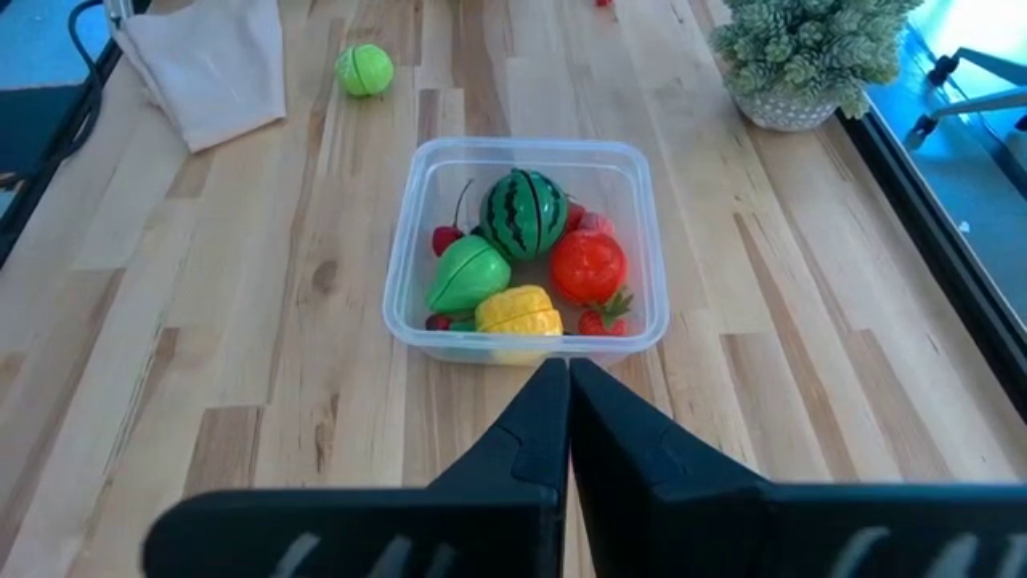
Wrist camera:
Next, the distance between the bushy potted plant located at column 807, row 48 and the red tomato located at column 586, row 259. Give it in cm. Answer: 24.7 cm.
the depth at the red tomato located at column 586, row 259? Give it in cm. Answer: 35.8 cm.
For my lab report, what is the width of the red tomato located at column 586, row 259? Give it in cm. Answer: 5.2 cm.
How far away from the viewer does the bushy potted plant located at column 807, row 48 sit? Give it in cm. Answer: 40.1 cm.
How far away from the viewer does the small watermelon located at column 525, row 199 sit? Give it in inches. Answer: 14.5 in.
